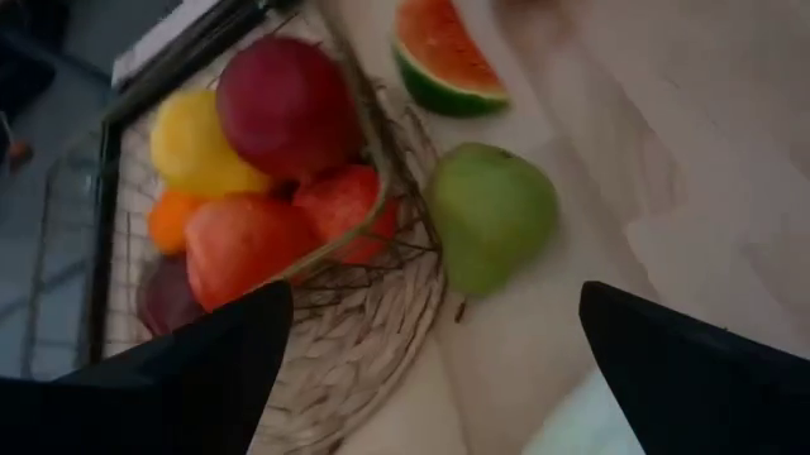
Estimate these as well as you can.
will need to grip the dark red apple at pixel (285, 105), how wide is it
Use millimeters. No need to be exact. 73 millimeters
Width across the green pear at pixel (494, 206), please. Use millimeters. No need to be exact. 73 millimeters
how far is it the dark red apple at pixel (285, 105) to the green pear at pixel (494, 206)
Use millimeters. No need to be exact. 126 millimeters
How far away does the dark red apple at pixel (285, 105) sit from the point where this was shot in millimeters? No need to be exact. 207 millimeters
